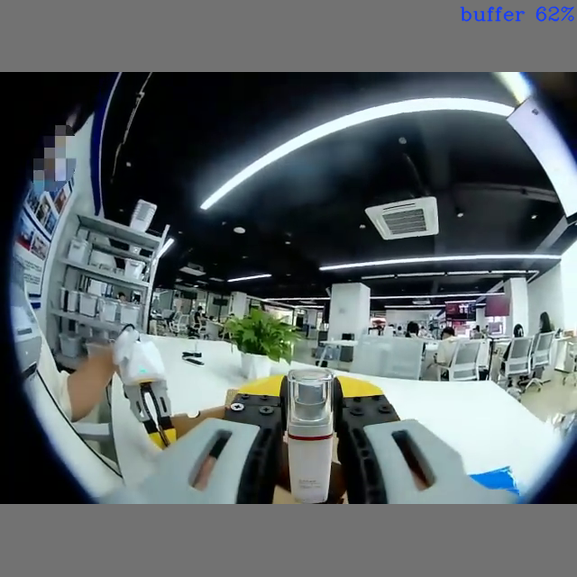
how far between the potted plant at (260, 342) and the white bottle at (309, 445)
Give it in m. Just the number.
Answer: 0.74
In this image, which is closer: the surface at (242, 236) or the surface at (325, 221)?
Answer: surface at (325, 221)
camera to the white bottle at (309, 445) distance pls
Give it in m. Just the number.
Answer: 0.08
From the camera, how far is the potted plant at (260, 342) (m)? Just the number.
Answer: 0.79
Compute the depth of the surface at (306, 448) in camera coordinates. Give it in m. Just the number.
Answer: 0.08
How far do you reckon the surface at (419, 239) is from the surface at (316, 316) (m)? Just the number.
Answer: 3.30
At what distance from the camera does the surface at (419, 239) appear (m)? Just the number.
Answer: 2.95
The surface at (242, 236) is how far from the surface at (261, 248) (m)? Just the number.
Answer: 0.60
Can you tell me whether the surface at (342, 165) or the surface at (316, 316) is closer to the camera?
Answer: surface at (342, 165)
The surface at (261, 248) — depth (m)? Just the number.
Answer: 4.11
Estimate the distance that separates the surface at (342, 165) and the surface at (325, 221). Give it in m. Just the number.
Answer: 1.19
